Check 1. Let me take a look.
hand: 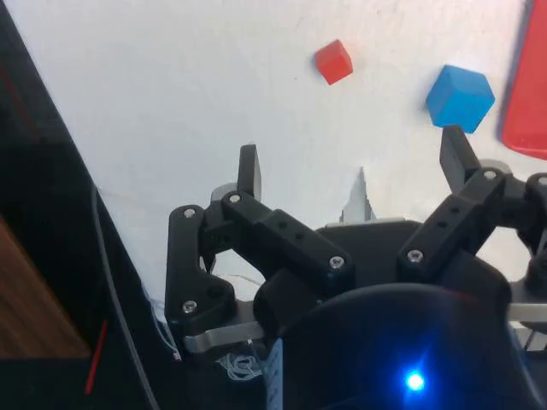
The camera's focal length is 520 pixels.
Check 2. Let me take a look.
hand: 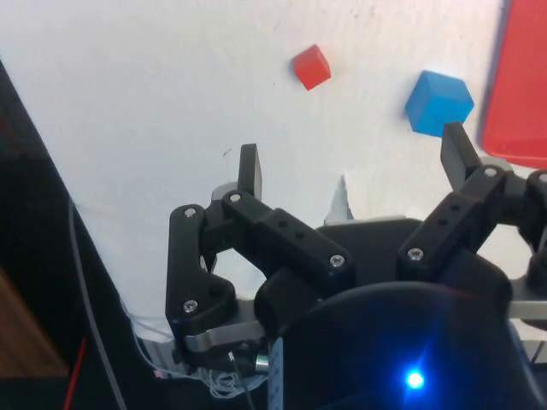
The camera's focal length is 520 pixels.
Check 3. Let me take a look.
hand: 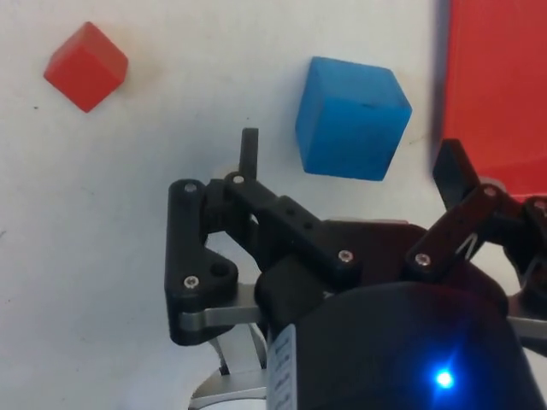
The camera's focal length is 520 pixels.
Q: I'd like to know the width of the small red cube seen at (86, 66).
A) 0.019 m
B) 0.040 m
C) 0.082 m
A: B
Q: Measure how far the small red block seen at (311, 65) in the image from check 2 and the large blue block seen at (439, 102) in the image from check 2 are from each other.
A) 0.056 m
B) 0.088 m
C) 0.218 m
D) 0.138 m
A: D
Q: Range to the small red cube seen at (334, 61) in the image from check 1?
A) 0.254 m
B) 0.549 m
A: B
